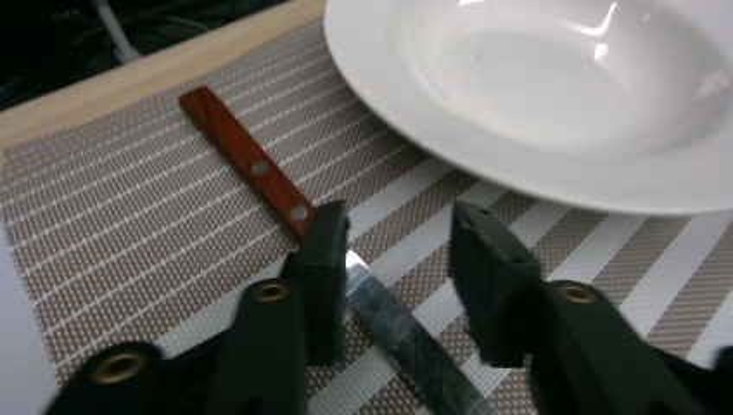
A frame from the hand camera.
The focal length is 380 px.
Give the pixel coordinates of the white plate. <555, 95>
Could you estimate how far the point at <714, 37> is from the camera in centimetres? Around 17.7 centimetres
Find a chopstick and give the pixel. Not visible
